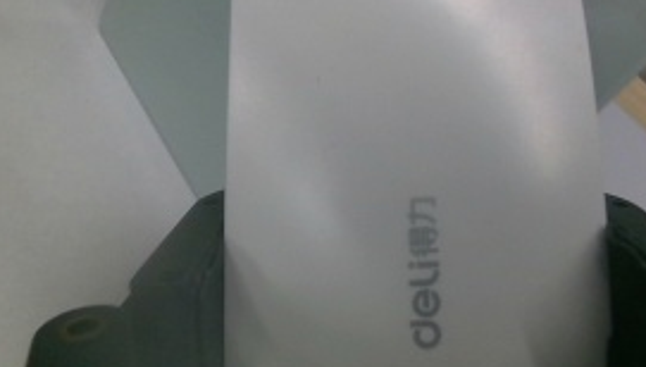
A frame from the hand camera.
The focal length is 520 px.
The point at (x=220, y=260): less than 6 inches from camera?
Yes
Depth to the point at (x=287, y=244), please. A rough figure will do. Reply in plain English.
Roughly 3 inches.
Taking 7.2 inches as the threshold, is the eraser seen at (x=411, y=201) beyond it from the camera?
No
